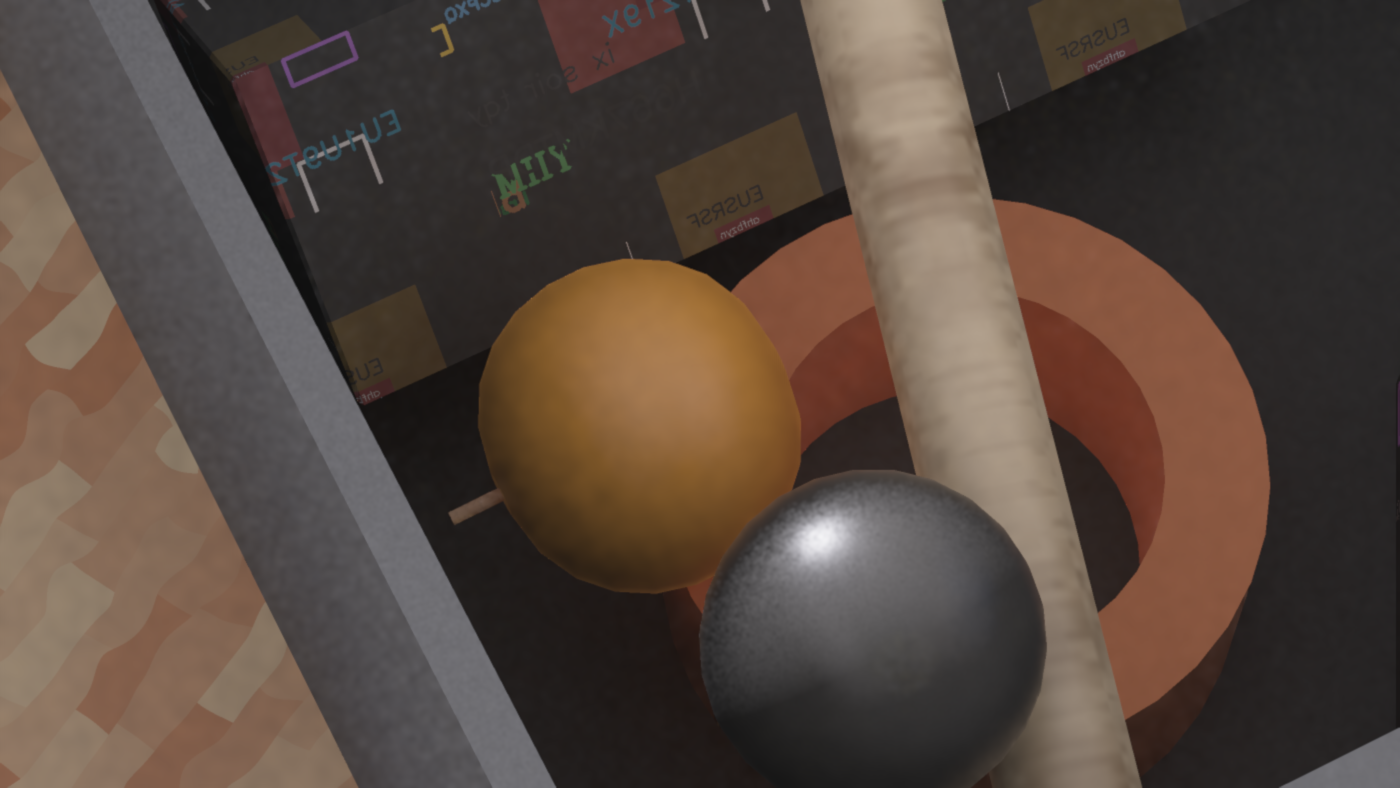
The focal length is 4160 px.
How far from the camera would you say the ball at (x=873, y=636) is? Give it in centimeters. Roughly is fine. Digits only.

65

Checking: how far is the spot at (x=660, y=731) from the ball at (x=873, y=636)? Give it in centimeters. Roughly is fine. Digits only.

17

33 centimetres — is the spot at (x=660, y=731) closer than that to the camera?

no

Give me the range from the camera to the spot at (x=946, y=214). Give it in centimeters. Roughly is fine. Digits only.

72

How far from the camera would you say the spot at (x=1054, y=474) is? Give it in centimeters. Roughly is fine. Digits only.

71

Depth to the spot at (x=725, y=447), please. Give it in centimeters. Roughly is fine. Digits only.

73

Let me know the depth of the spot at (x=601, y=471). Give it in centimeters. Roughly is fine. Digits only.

73

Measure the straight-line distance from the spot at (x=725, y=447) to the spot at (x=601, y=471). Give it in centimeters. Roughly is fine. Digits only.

2

